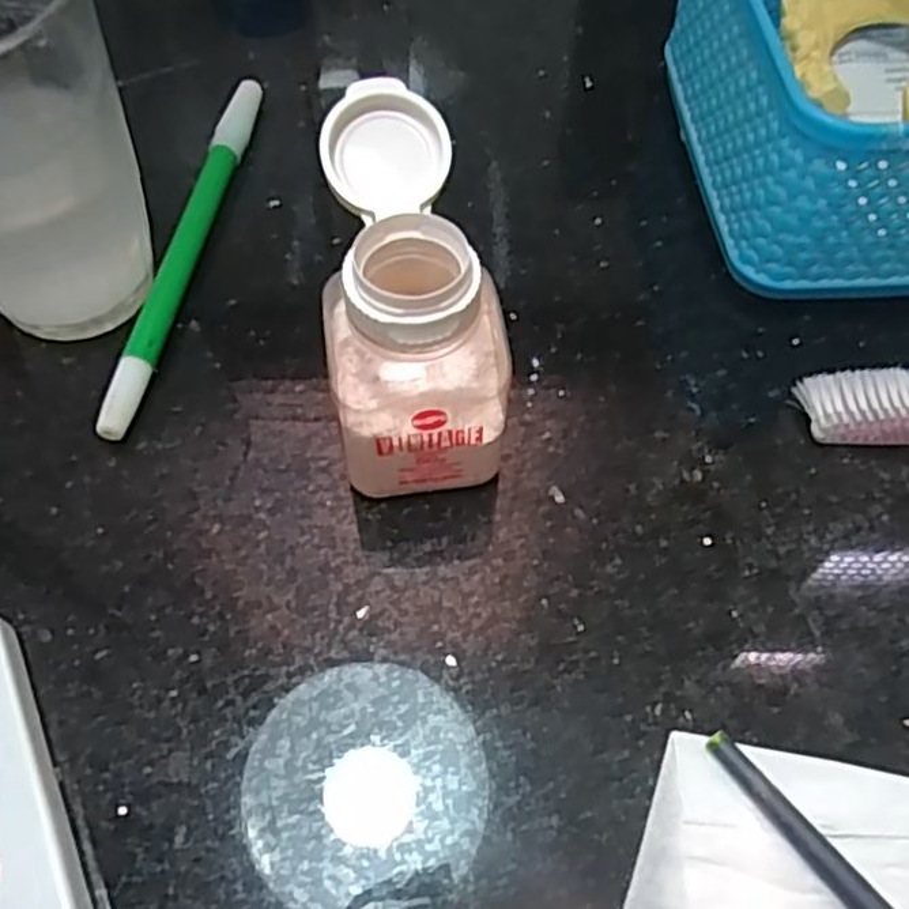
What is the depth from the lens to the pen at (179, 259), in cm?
26.1
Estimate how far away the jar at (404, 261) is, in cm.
20.5
